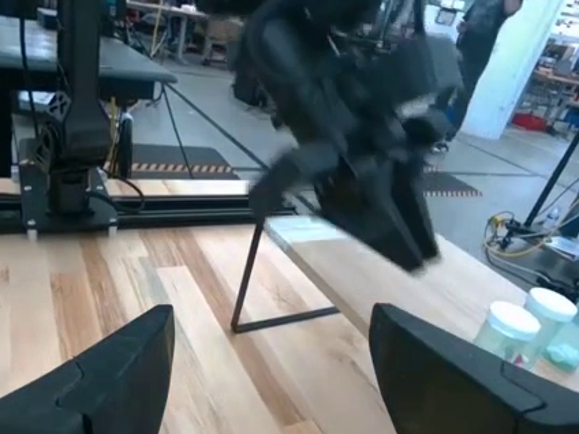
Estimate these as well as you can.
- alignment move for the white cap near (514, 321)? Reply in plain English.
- Adjust 5.9 inches to the right and 2.8 inches down.
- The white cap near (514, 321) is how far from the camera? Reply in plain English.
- Its depth is about 9.8 inches.
